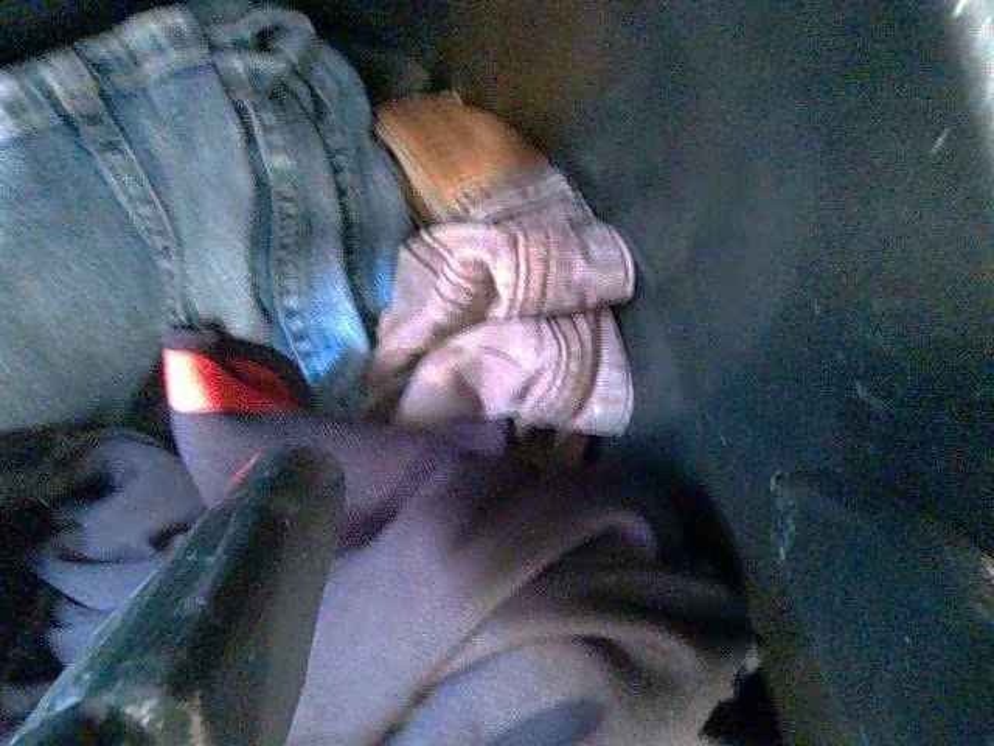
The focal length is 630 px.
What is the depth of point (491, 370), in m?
0.189
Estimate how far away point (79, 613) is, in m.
0.155
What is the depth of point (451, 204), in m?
0.210
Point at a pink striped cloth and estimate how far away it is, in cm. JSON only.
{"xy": [499, 327], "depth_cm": 19.2}
